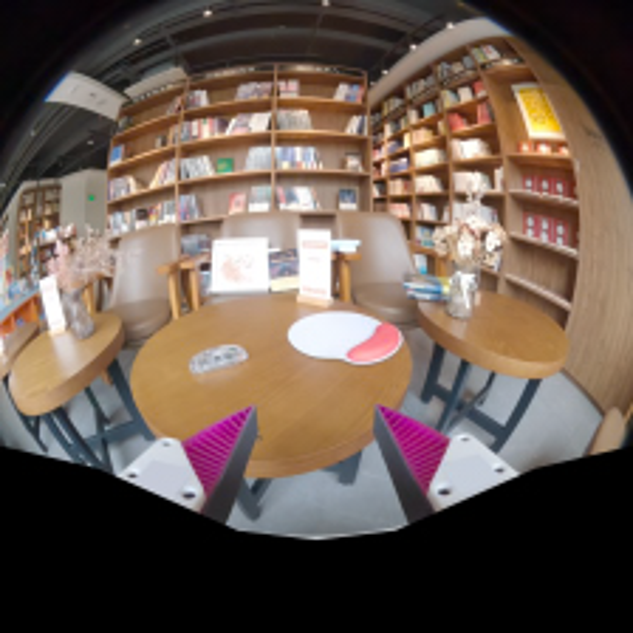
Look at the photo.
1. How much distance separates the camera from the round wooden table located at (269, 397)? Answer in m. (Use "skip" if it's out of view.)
approx. 0.363 m
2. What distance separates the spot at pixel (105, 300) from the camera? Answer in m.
approx. 1.213 m
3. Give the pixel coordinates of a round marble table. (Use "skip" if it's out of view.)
skip
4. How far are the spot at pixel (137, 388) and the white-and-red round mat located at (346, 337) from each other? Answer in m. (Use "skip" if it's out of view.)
approx. 0.445 m
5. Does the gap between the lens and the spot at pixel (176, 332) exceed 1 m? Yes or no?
no
